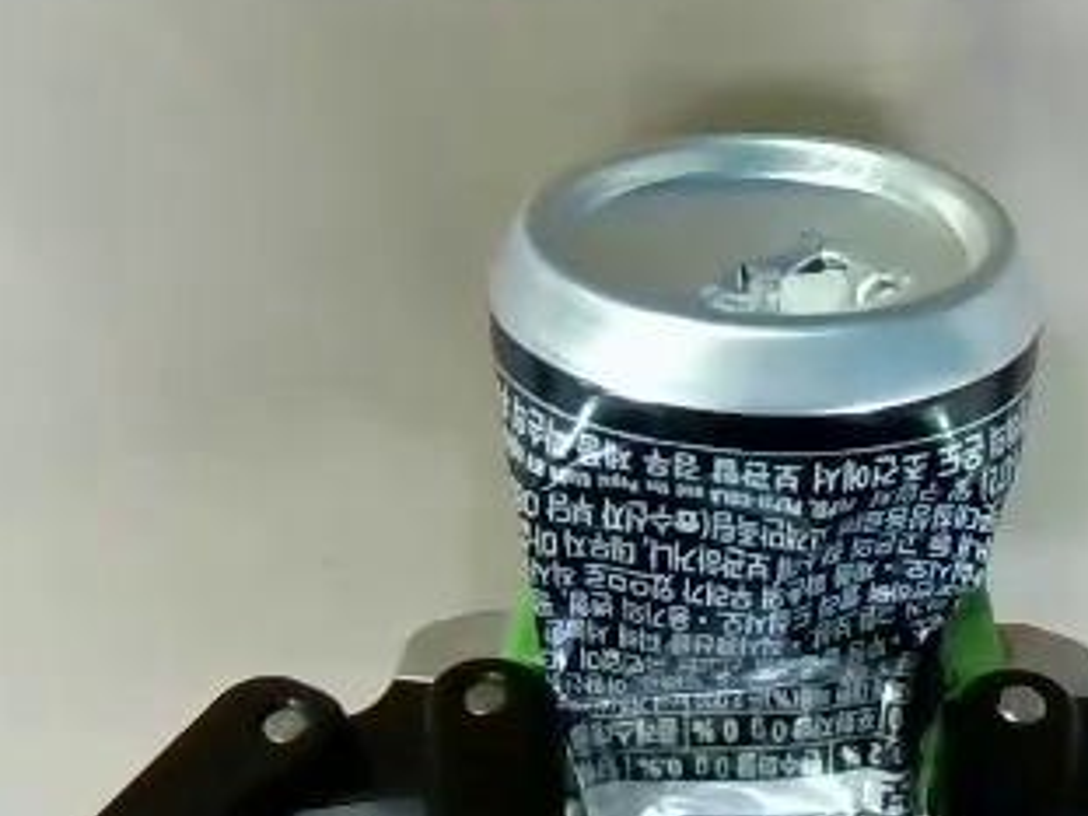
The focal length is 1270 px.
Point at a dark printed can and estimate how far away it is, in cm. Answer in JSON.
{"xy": [771, 334], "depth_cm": 10.0}
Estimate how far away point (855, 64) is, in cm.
13.4
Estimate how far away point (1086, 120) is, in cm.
13.8
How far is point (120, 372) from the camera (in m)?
0.145
